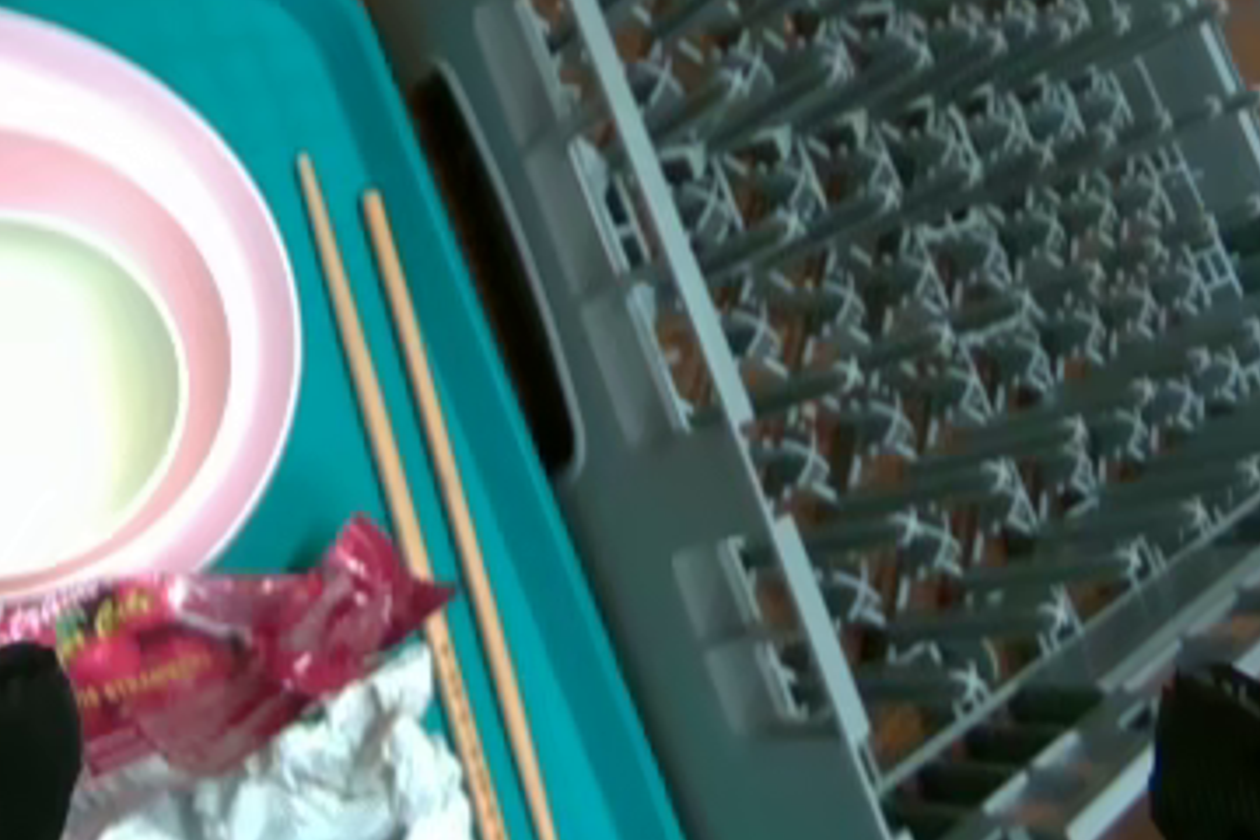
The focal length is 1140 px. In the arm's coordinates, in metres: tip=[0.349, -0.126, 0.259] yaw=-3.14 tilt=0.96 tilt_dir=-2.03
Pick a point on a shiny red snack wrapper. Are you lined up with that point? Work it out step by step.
Shiny red snack wrapper: at (208, 652)
Spot straight below the gripper: (118, 720)
Gap right in the picture ≈ 0.024 m
Gap up in the picture ≈ 0.017 m
Picture right, in the arm's axes = (cos(yaw), sin(yaw)) = (cos(-3.14), sin(-3.14)) = (-1.000, -0.002)
Picture up, in the arm's axes = (-sin(yaw), cos(yaw)) = (0.002, -1.000)
Move = gap right × picture right + gap up × picture up = 0.024 × (-1.000, -0.002) + 0.017 × (0.002, -1.000) = (-0.024, -0.017) m
Goal = tip + move = (0.349, -0.126) + (-0.024, -0.017) = (0.325, -0.143) m
Distance to move = √((-0.024)² + (-0.017)²) = 0.029 m
Lined up (within 0.02 m)? 0.029 ≥ 0.02, so no
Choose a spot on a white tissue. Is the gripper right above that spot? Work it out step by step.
White tissue: at (348, 796)
Spot straight below the gripper: (118, 720)
Gap right in the picture ≈ 0.066 m
Gap up in the picture ≈ -0.018 m
Picture right, in the arm's axes = (cos(yaw), sin(yaw)) = (cos(-3.14), sin(-3.14)) = (-1.000, -0.002)
Picture up, in the arm's axes = (-sin(yaw), cos(yaw)) = (0.002, -1.000)
Move = gap right × picture right + gap up × picture up = 0.066 × (-1.000, -0.002) + (-0.018) × (0.002, -1.000) = (-0.066, 0.018) m
Goal = tip + move = (0.349, -0.126) + (-0.066, 0.018) = (0.283, -0.108) m
Distance to move = √((-0.066)² + 0.018²) = 0.068 m
Lined up (within 0.02 m)? 0.068 ≥ 0.02, so no
